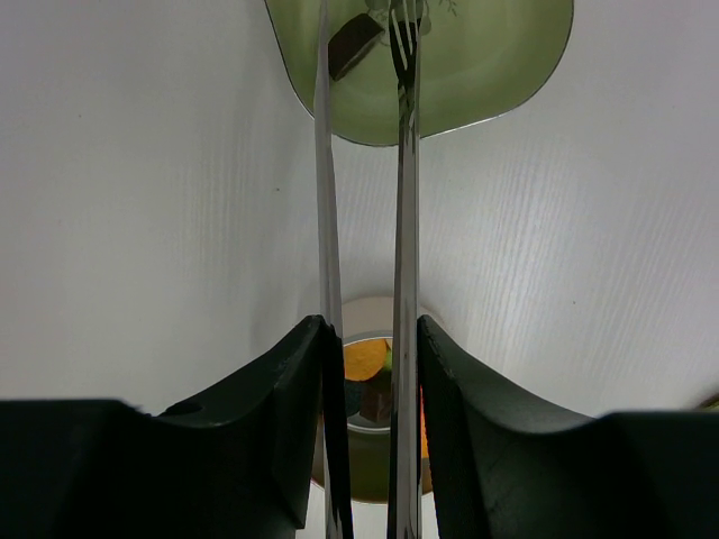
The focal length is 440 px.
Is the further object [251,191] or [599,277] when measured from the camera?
[599,277]

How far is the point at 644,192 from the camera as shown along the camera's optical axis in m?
0.274

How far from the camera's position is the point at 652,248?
11.25 inches

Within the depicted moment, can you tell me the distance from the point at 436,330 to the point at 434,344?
0.52 inches

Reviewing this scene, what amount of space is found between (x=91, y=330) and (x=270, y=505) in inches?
10.84

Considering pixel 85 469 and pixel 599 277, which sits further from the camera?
pixel 599 277

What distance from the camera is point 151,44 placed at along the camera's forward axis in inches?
9.46

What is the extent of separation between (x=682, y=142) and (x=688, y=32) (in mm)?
61

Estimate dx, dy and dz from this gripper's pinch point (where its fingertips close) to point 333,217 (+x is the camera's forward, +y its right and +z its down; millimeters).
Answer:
(124, -21, -52)

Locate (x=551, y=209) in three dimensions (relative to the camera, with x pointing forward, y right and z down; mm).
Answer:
(276, 117, -38)

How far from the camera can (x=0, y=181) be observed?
0.261 metres

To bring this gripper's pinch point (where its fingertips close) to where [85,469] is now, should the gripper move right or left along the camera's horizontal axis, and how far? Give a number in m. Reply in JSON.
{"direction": "left", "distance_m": 0.023}

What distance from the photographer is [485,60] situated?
0.239 metres

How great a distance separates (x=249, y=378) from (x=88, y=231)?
0.239 meters

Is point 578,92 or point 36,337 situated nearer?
point 578,92

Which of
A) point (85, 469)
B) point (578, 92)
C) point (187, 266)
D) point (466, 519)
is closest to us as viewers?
point (85, 469)

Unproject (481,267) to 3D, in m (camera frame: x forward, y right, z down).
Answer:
(0.287, 0.076, -0.002)

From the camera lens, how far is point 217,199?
0.881 feet

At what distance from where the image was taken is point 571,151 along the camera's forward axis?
265 millimetres

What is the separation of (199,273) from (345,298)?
96 millimetres

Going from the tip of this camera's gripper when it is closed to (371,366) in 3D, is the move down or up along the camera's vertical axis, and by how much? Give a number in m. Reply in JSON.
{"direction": "down", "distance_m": 0.040}

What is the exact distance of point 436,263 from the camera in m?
0.285

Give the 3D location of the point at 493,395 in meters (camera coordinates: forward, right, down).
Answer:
(0.083, 0.025, 0.024)

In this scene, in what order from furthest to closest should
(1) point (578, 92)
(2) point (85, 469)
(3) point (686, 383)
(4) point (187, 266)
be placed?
(3) point (686, 383), (4) point (187, 266), (1) point (578, 92), (2) point (85, 469)

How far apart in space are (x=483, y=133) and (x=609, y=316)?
15.5 centimetres

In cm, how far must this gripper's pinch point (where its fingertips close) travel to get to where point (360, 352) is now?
12.2

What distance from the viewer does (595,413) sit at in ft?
1.069
